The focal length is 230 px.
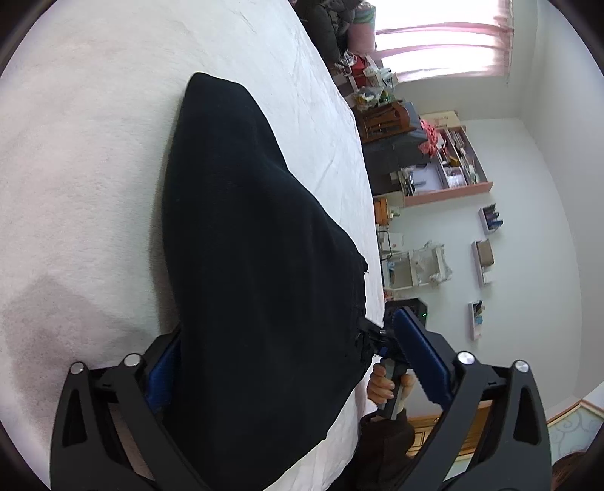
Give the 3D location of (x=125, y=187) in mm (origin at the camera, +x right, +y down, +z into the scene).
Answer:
(-109, -37, 110)

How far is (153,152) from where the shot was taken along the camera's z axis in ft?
0.429

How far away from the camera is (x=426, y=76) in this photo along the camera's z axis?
5.835 ft

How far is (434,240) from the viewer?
233.4 centimetres

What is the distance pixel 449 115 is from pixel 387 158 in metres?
1.654

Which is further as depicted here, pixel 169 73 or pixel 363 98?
pixel 363 98

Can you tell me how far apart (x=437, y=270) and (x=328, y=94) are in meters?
2.010

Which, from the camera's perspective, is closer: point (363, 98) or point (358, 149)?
point (358, 149)

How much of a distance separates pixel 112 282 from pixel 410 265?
247.2cm

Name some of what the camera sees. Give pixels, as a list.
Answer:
- pants [257, 272]
- bed [83, 158]

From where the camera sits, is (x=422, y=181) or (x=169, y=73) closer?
(x=169, y=73)

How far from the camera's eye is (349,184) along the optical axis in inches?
29.73

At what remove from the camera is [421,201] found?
2446 millimetres

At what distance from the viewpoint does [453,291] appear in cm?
210.5

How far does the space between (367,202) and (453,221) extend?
6.358 feet

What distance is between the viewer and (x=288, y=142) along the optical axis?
36.7 centimetres

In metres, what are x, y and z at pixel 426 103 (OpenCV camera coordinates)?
(1.581, -1.824, 2.214)

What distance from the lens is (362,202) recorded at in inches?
35.67
